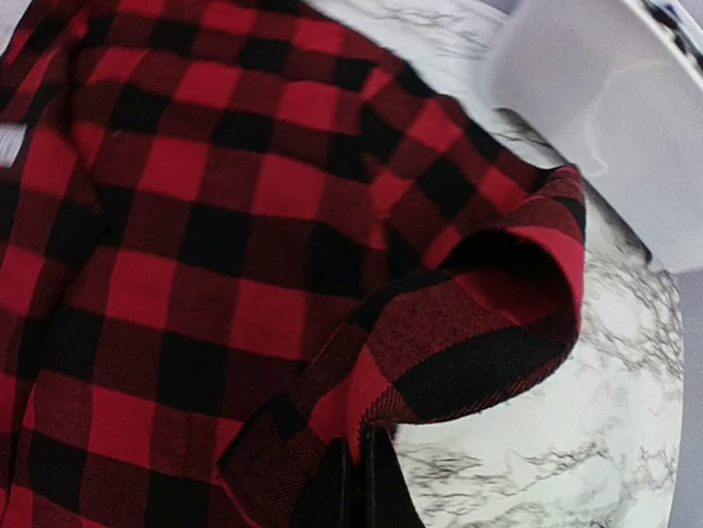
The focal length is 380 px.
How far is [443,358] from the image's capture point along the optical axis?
9.4cm

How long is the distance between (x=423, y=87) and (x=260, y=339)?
0.765 feet

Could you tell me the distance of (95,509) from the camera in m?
0.148

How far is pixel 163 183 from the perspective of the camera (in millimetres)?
216

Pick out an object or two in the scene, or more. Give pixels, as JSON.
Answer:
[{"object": "flannel", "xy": [483, 319]}]

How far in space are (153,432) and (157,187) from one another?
0.477 ft

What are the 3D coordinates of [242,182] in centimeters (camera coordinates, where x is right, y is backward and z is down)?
(-6.2, -22.5, -4.8)

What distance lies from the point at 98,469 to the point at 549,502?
308mm

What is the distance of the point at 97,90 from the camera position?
0.212 m

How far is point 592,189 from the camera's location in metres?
0.317

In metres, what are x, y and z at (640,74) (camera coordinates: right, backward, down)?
(0.201, -0.178, -0.125)

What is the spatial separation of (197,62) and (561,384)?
1.221 feet

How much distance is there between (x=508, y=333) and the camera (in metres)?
0.097

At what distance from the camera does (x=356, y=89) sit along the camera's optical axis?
0.882 ft

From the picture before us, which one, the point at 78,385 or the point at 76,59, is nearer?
the point at 78,385

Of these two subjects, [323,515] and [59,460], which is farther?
[59,460]

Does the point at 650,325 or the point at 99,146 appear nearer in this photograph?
the point at 99,146

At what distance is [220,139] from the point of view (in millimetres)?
231
